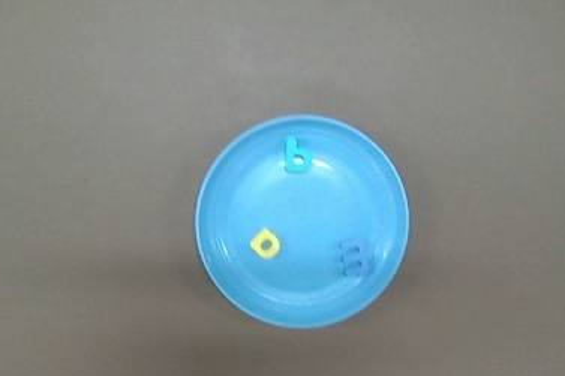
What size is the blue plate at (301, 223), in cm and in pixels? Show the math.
Physical span: about 19.6 cm
Opposite edges: (195, 221), (408, 221)
Span in the image = 408 - 195 = 213 px
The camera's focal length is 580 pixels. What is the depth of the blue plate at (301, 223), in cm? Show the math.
Depth = focal length * physical span / span in the image = 580 * 19.6 / 213 = 53.4 cm
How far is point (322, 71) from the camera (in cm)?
53.2
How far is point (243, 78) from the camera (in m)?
0.53
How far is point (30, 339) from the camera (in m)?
0.58
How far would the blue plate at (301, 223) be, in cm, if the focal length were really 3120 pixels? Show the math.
Depth = focal length * physical span / span in the image = 3120 * 19.6 / 213 = 287.1 cm
